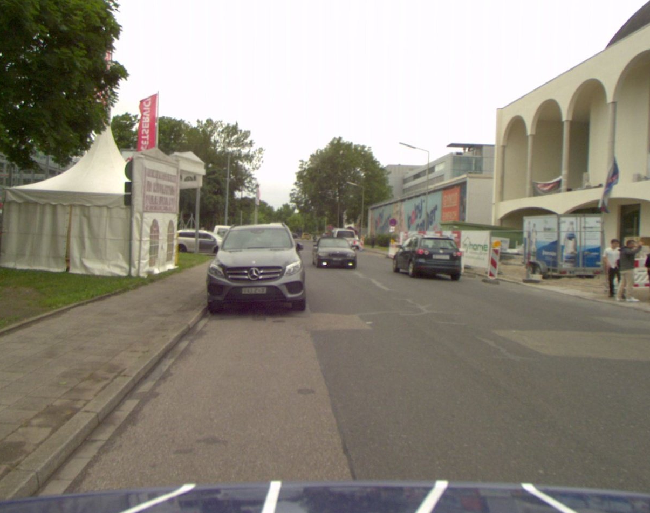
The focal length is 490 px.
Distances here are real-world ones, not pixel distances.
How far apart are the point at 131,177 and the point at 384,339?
8809 millimetres

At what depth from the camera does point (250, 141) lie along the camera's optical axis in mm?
75568

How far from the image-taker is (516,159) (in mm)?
39270

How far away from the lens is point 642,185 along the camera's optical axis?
24.5 meters

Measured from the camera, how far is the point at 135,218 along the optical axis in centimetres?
1318

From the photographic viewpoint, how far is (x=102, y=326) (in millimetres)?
7798

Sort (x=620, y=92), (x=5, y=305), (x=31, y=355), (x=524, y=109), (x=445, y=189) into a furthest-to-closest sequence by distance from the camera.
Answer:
(x=445, y=189), (x=524, y=109), (x=620, y=92), (x=5, y=305), (x=31, y=355)

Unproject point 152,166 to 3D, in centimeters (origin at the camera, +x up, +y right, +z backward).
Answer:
(470, -914, -2463)

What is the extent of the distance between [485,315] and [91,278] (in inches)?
392

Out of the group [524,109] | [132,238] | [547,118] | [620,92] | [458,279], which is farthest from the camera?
[547,118]

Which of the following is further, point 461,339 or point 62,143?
point 62,143

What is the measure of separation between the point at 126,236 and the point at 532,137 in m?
30.1

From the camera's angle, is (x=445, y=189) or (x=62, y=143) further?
(x=445, y=189)

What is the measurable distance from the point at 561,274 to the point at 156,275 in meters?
15.1

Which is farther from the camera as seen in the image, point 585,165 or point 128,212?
point 585,165

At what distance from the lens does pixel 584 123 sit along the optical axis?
130 feet

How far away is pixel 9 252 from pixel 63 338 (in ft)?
26.9

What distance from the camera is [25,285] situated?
11028 millimetres

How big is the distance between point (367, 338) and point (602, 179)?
27.7 meters

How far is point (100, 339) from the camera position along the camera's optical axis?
6947mm

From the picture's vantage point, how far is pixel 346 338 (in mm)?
7795

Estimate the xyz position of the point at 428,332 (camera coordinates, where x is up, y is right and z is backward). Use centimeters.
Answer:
(-125, 164, -840)

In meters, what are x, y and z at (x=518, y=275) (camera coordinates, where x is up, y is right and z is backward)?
(-0.79, 8.51, -23.15)
